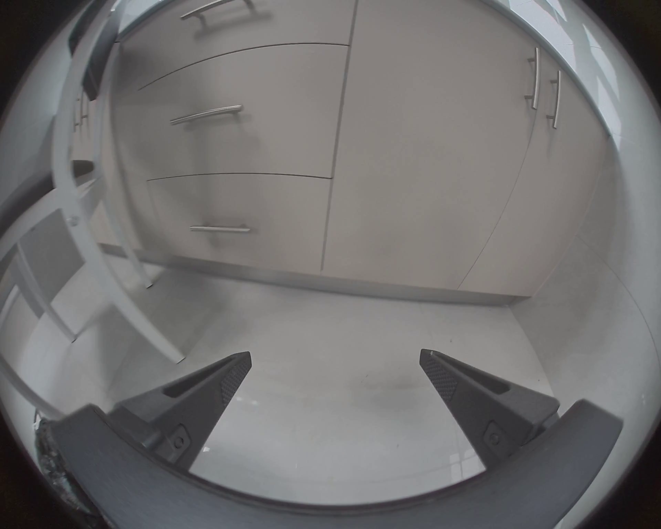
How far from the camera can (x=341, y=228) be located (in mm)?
353

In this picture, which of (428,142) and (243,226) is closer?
(428,142)

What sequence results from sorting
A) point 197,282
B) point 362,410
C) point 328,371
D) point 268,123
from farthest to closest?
point 197,282 → point 328,371 → point 362,410 → point 268,123

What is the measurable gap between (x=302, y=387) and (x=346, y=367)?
10.7 centimetres

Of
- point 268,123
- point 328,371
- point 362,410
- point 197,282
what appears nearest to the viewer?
point 268,123

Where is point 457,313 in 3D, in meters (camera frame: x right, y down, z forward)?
(0.432, 0.167, 0.517)

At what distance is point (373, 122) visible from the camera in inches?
9.08

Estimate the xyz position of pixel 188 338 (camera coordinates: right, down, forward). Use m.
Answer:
(-0.352, 0.184, 0.351)

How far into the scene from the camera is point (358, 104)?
216 millimetres

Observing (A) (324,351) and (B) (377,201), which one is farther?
(A) (324,351)

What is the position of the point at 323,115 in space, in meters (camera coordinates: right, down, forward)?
(-0.011, -0.232, 0.229)

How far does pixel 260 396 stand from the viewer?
0.29 meters

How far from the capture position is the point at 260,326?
0.42 metres

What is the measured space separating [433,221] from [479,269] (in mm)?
220

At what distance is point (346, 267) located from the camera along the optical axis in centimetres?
41.3

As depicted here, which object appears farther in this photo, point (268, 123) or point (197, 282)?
point (197, 282)

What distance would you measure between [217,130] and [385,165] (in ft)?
1.00

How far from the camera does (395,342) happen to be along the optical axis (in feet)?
1.39

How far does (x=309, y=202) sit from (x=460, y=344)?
1.813 ft

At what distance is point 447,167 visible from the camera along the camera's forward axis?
0.851ft

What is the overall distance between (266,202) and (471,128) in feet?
1.32

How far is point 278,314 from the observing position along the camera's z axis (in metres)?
0.46

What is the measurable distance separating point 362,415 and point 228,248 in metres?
0.47
